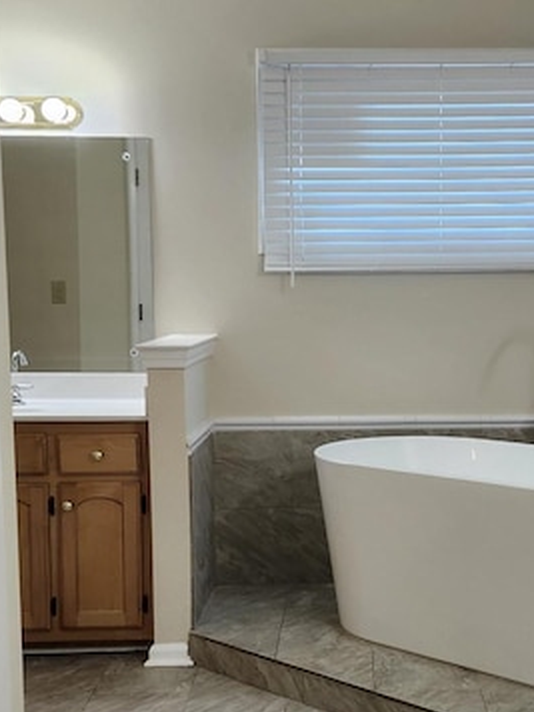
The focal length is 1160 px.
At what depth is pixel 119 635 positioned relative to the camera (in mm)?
4302

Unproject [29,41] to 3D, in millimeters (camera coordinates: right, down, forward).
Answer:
(-916, -1222, 4741)

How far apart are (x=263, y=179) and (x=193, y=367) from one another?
86 centimetres

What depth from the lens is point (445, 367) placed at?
4.66 meters

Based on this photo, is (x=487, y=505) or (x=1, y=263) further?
(x=487, y=505)

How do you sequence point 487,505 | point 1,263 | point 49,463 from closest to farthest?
point 1,263 → point 487,505 → point 49,463

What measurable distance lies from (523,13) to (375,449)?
181cm

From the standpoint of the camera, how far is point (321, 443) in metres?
4.68

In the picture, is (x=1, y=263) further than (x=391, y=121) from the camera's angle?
No

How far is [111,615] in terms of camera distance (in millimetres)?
4283

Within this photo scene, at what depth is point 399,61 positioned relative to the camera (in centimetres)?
459

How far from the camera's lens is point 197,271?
4741 mm

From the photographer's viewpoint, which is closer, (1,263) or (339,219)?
(1,263)

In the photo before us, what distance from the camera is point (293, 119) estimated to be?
4.67 meters

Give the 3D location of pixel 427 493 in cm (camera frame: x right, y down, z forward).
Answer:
(52, 45, 371)

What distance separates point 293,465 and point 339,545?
68 cm

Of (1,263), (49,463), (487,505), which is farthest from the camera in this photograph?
(49,463)

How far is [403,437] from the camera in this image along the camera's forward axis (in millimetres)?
4582

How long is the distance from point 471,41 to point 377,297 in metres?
1.07

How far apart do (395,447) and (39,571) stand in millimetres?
1420

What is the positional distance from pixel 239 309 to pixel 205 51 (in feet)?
3.33

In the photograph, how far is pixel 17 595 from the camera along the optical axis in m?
1.08

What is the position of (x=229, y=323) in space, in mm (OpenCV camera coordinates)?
(-147, -129, 4741)
